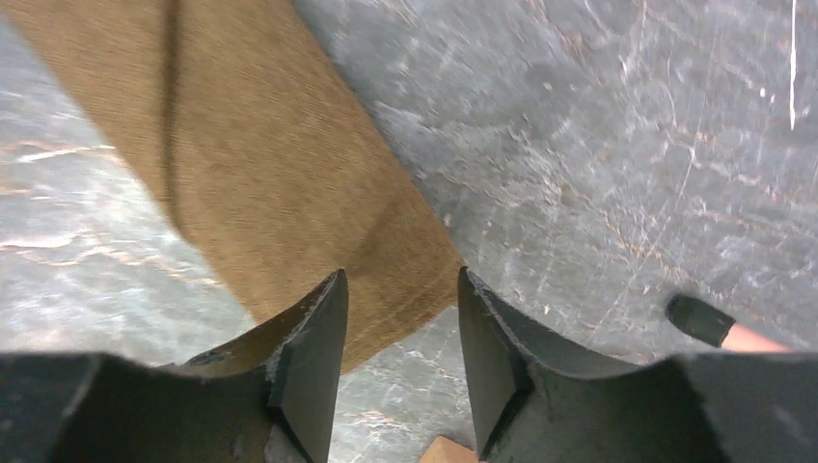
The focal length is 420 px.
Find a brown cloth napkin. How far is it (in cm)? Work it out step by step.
Pixel: (205, 84)
Opposite edges: (162, 204), (331, 66)
Size in the image = sqrt((331 - 162)^2 + (204 - 66)^2) = 218 px
Actual size: about 8.8 cm
Depth = focal length * actual size / size in the image = 420 * 8.8 / 218 = 17.0 cm
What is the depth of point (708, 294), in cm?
23.0
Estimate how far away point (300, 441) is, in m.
0.080
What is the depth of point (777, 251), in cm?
23.1
